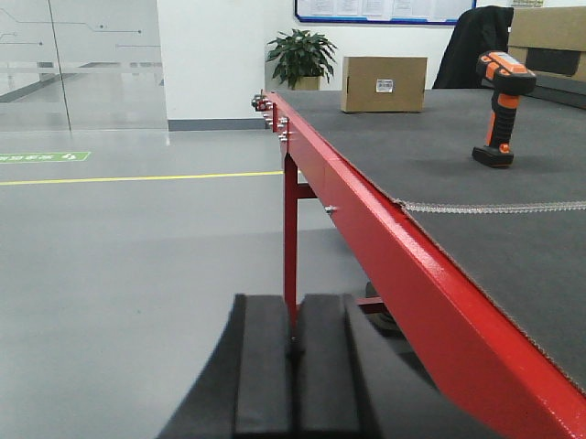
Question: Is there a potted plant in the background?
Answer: Yes, there is.

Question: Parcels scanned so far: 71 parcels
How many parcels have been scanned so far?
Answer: 71 parcels

Question: What's the depth of the spot at (458, 174) in this frame, in m? Number only.
Answer: 0.740

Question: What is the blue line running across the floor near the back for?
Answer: The line on the floor is yellow, not blue; its purpose isn't shown.

Question: From this vantage point, how far off is the package at (384, 84), in m? Number only.
Answer: 1.033

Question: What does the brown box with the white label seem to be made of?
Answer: It seems to be made of cardboard.

